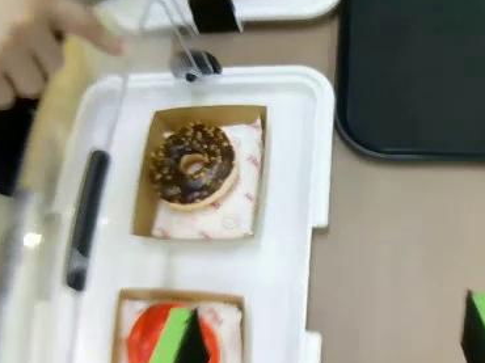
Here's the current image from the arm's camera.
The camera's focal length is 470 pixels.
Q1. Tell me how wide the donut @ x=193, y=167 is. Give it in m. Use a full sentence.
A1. The true width of the donut @ x=193, y=167 is 0.088 m.

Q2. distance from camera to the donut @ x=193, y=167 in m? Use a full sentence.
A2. In camera coordinates, the donut @ x=193, y=167 has a depth of 0.483 m.

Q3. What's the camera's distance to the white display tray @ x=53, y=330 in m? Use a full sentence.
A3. The depth at the white display tray @ x=53, y=330 is 0.274 m.

